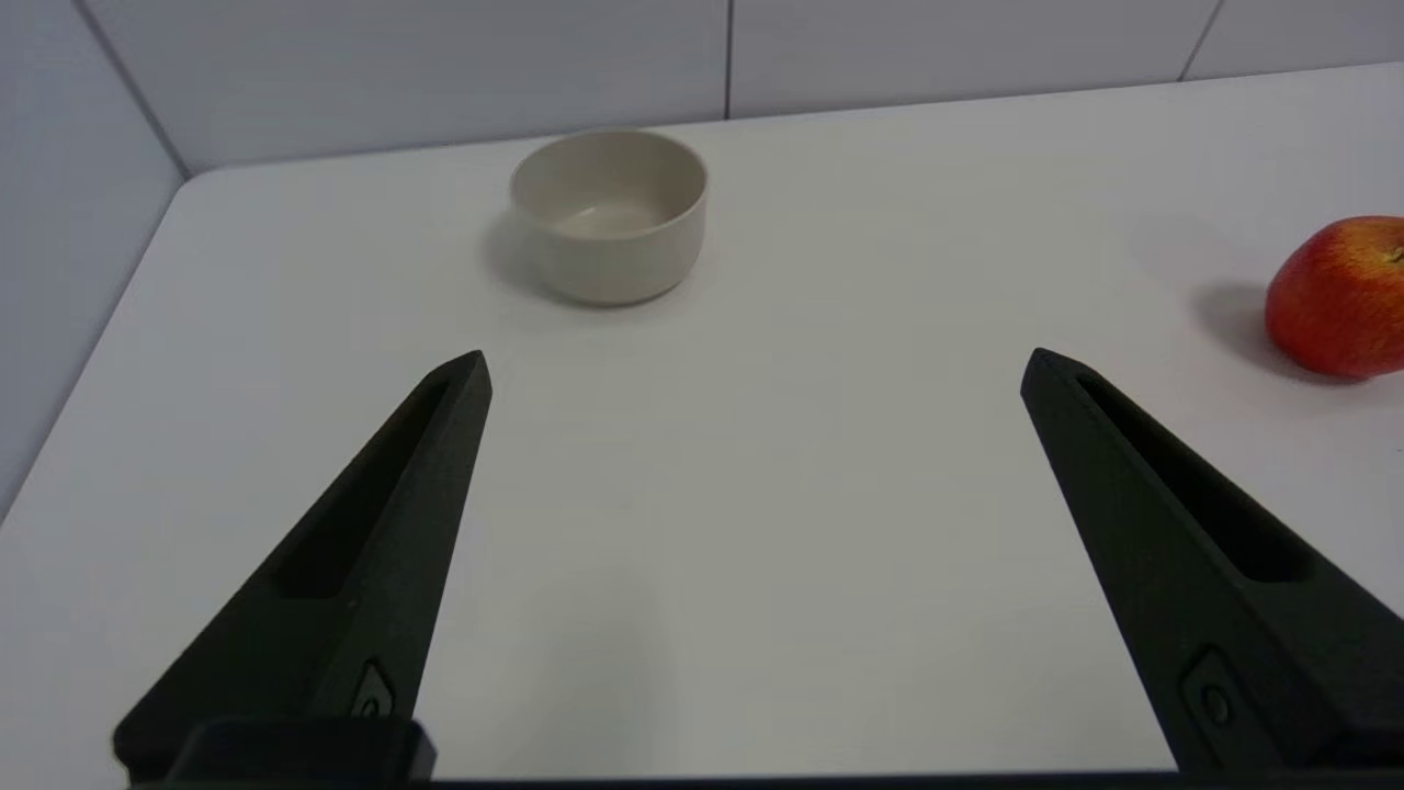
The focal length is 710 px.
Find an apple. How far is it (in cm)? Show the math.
Location: (1340, 297)
Edge pixels: (1334, 223), (1334, 377)
Apparent size = 377 - 223 = 154 px
True size ≈ 8.0 cm
Depth = focal length · true size / apparent size = 710 · 8.0 / 154 = 36.9 cm
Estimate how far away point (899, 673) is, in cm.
27.4
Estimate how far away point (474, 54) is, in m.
0.491
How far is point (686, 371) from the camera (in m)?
0.376
